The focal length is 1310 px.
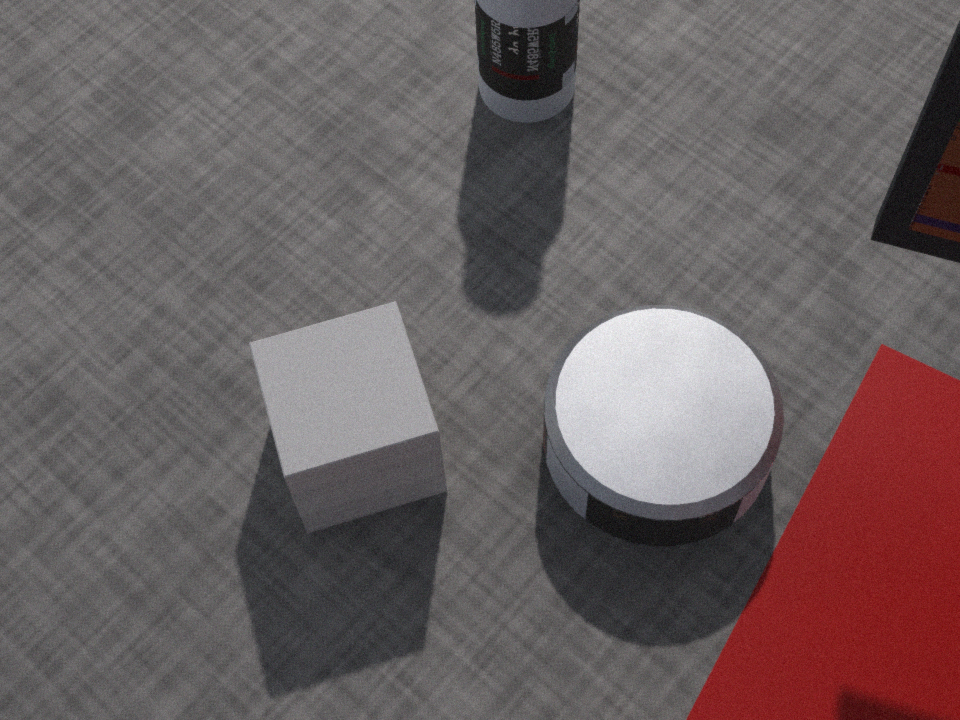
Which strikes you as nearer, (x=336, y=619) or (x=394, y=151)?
(x=336, y=619)

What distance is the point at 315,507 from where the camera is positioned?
46.3 centimetres

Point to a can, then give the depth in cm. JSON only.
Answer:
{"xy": [661, 424], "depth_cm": 45.9}

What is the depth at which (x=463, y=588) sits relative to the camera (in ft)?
1.543

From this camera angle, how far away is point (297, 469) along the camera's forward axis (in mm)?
435

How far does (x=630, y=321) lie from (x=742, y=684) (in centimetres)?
13.4

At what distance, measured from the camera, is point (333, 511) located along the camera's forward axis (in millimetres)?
471

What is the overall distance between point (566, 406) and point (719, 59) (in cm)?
20.3

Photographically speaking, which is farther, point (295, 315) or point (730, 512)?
point (295, 315)

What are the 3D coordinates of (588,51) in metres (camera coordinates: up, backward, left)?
(0.137, -0.584, -0.048)

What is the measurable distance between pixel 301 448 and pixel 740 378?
157 millimetres

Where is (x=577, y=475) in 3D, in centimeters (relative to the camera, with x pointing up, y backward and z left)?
(-4.0, -45.4, -3.4)

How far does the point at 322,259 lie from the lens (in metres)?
0.537

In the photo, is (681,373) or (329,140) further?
(329,140)

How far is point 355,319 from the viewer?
1.514ft

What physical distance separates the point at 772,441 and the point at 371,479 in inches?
5.52

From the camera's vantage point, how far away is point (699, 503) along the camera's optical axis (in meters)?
0.446

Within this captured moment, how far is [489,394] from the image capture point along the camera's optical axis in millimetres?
506
